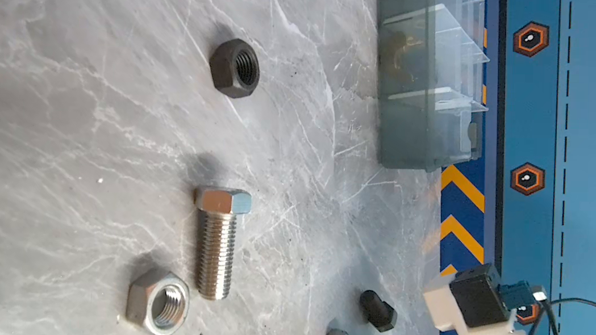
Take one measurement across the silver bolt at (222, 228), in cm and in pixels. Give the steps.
True size: about 4.9 cm
Edges: (222, 189), (222, 298)
Apparent size = 298 - 189 = 109 px
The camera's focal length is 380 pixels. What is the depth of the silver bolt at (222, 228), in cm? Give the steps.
Distance from the camera = focal length * true size / apparent size = 380 * 4.9 / 109 = 17.1 cm
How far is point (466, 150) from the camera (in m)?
0.430
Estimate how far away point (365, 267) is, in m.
0.359
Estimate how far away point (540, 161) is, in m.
0.584
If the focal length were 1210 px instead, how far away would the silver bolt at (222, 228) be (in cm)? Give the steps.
Distance from the camera = focal length * true size / apparent size = 1210 * 4.9 / 109 = 54.4 cm
